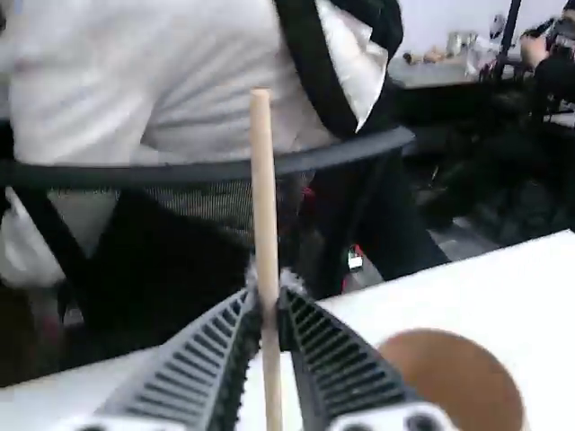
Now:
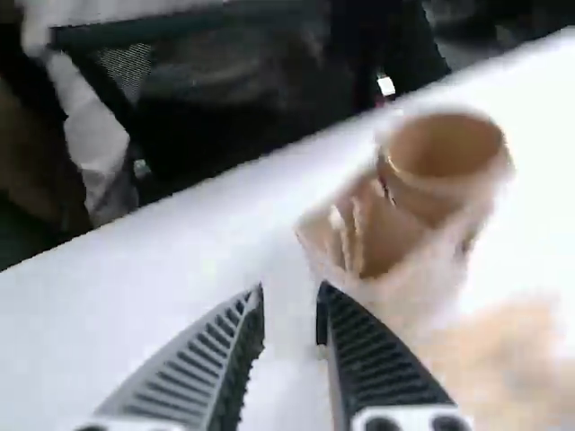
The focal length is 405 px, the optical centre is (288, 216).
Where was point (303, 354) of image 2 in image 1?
out of view
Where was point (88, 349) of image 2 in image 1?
out of view
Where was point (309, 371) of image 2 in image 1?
out of view
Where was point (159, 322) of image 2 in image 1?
out of view
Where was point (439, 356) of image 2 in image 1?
out of view
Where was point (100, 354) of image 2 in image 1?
out of view
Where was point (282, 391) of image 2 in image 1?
out of view
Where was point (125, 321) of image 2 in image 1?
out of view
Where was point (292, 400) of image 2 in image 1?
out of view
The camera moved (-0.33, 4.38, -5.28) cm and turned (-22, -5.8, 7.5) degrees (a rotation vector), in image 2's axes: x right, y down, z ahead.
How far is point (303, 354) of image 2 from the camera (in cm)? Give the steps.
Same point in image 1: out of view, so can't triangulate
Depth ≈ 37.0 cm
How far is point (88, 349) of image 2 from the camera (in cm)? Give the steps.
Same point in image 1: out of view, so can't triangulate
Depth ≈ 41.1 cm
